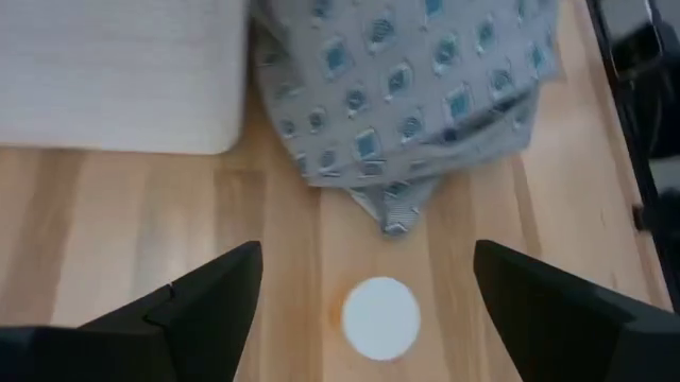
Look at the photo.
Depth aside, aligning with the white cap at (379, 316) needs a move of 1 centimeter right and 9 centimeters down.
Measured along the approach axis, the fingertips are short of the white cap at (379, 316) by 7 centimeters.
